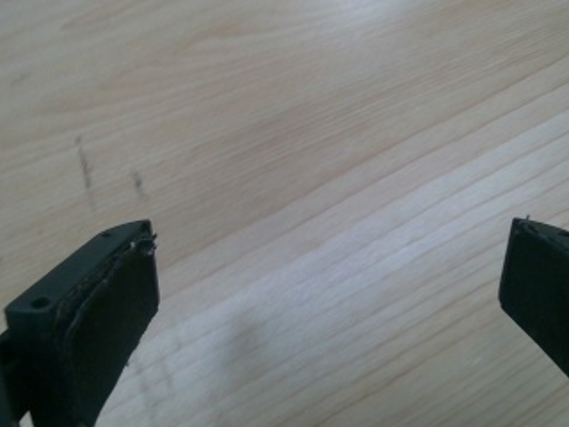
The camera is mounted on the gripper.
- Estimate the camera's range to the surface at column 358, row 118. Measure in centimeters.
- 16.9 centimeters
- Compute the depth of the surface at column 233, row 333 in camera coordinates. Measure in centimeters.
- 13.8 centimeters
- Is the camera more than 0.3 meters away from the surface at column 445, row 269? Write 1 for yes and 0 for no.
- 0
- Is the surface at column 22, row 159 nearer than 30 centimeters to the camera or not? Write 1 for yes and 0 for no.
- 1
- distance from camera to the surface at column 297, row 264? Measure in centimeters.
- 14.6 centimeters
